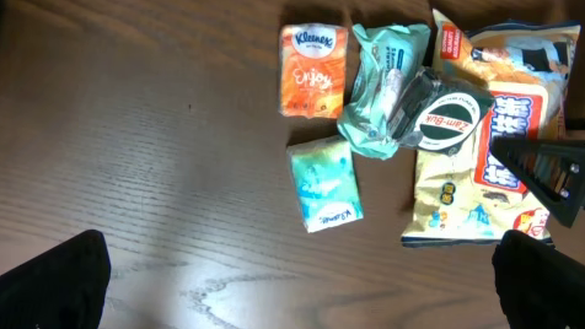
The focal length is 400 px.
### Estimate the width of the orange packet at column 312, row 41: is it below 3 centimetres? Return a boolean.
False

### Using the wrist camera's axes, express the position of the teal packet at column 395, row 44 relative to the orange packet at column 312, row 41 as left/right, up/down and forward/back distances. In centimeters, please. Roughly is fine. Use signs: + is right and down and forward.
[7, 0, 1]

